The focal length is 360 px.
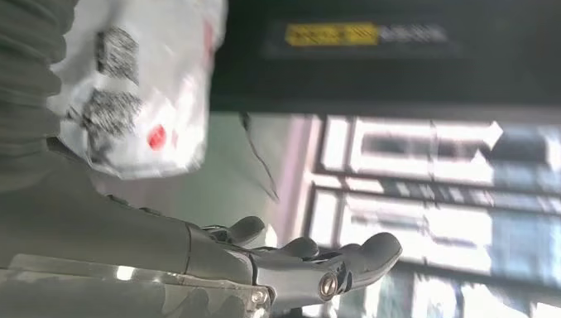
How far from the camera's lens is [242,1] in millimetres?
435

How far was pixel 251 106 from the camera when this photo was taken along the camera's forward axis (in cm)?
38.6

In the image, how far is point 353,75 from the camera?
1.133 feet

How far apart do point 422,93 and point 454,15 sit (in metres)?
0.09

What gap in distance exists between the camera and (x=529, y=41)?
0.29 meters

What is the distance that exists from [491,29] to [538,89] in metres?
0.07

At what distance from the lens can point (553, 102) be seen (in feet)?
0.90

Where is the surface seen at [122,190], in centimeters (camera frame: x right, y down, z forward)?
(-15.2, 3.1, 35.3)

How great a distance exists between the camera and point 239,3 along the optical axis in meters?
0.43

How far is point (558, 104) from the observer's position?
10.69 inches

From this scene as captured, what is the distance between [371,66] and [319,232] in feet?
8.85

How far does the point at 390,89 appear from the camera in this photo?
0.33 metres

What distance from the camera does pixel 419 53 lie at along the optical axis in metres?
0.33

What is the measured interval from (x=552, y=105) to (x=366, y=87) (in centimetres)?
15.5

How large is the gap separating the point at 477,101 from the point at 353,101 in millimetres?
108

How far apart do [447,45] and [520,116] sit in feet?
0.30

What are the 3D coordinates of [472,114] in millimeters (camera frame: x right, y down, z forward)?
(169, -39, 302)

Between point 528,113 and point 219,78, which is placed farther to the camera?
point 219,78

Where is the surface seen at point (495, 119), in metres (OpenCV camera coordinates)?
(0.189, -0.035, 0.299)
